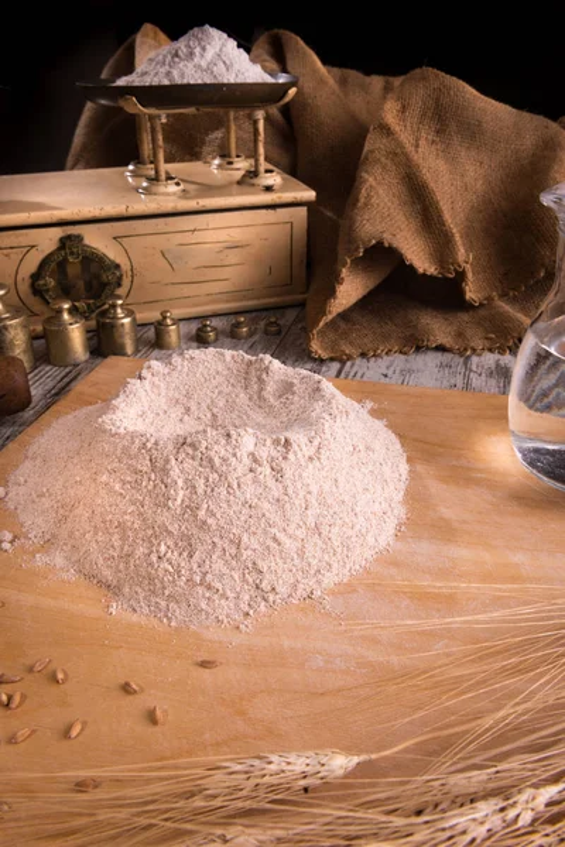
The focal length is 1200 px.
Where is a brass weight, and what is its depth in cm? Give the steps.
Position in the image: (65, 335)
Endpoints: (60, 299), (69, 363)
Size in the image = √((69 − 60)² + (363 − 299)²) = 65 px
Real size ≈ 6.8 cm
Depth = focal length × real size ÷ size in the image = 1200 × 6.8 ÷ 65 = 125.5 cm
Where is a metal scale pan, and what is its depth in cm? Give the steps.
Position in the image: (195, 102)
Endpoints: (85, 96), (263, 124)
Size in the image = √((263 − 85)² + (124 − 96)²) = 180 px
Real size ≈ 19.2 cm
Depth = focal length × real size ÷ size in the image = 1200 × 19.2 ÷ 180 = 128.0 cm
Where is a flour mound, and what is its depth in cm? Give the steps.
Position in the image: (213, 490)
Endpoints: (7, 501), (406, 476)
Size in the image = √((406 − 7)² + (501 − 476)²) = 400 px
Real size ≈ 33.2 cm
Depth = focal length × real size ÷ size in the image = 1200 × 33.2 ÷ 400 = 99.6 cm
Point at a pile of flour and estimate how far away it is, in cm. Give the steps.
Position in the image: (198, 62)
Endpoints: (115, 81), (256, 62)
Size in the image = √((256 − 115)² + (81 − 62)²) = 142 px
Real size ≈ 15.4 cm
Depth = focal length × real size ÷ size in the image = 1200 × 15.4 ÷ 142 = 130.1 cm
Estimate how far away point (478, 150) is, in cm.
138.2
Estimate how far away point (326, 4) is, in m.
1.692
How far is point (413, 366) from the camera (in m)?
1.301
